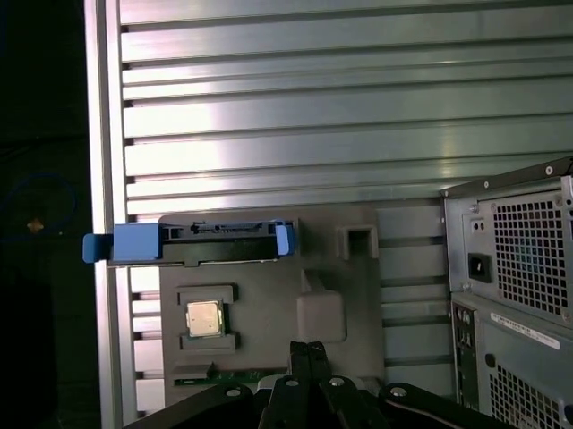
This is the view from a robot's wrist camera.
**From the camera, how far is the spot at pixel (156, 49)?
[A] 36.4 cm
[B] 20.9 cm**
A

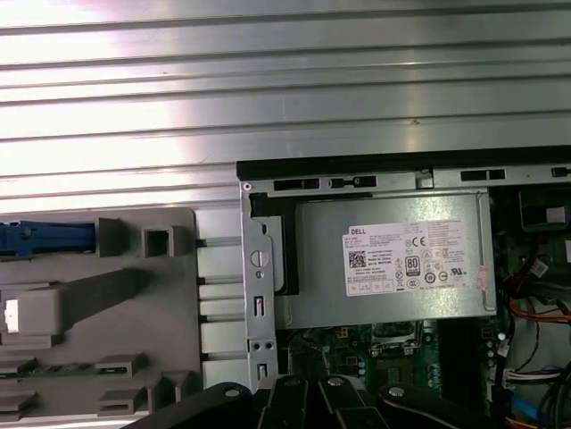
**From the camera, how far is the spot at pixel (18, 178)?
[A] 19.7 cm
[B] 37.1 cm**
B

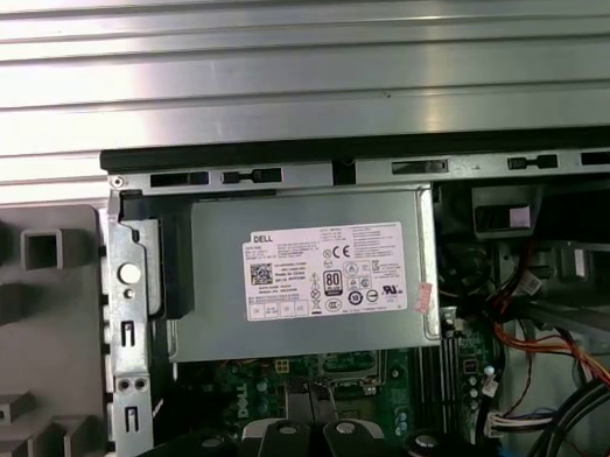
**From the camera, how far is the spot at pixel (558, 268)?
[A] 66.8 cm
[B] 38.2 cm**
B

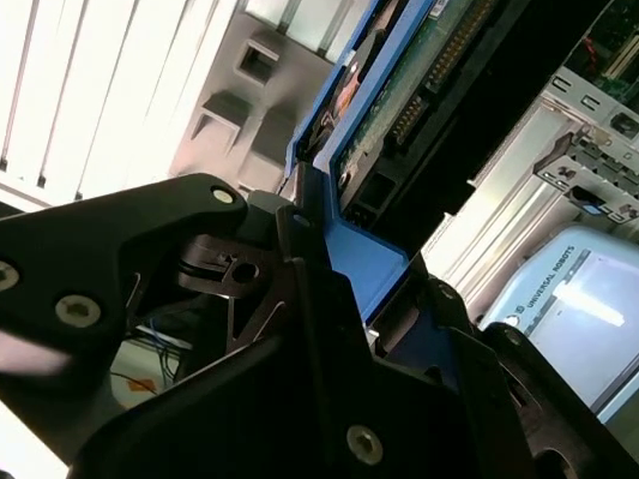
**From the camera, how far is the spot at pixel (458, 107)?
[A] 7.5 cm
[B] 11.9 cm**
B

